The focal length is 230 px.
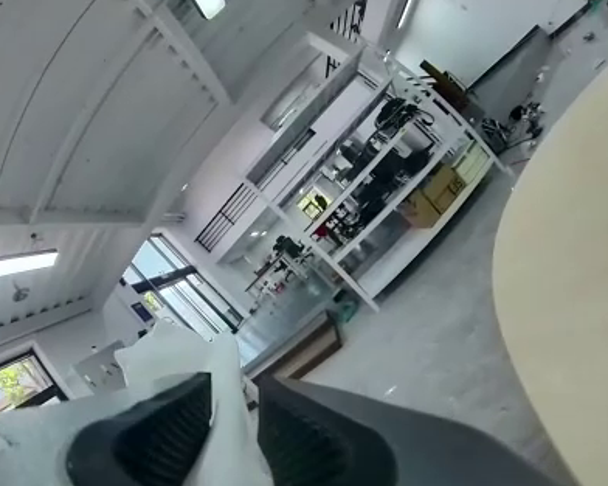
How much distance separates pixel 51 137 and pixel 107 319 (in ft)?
10.205

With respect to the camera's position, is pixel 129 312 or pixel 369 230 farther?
pixel 129 312

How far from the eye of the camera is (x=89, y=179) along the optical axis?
5.063 feet

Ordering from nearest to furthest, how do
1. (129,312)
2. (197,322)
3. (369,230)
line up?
(369,230) → (129,312) → (197,322)

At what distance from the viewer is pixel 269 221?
6.193m

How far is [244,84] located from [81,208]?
7.521 ft

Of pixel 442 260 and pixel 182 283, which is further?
pixel 182 283

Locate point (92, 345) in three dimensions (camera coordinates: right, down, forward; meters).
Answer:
(-2.924, 1.485, 2.258)

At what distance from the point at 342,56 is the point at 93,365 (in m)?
4.744

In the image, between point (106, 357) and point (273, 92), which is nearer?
point (106, 357)

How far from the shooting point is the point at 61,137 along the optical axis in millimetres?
1058

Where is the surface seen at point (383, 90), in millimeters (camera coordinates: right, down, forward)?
(907, -1572, 2326)

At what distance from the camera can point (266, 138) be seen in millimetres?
6512

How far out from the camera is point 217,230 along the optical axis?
607.8cm

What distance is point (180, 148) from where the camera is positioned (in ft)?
8.194

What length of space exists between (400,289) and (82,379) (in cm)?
343.7

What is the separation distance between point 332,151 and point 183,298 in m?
4.563

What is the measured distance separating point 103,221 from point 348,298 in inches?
111.12

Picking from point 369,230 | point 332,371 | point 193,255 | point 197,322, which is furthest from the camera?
point 193,255

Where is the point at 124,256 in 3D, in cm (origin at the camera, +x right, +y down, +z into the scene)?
(-243.6, 16.9, 260.3)

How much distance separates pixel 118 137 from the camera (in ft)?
5.174

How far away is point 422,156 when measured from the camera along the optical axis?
2.276m

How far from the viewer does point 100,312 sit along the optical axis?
2761mm
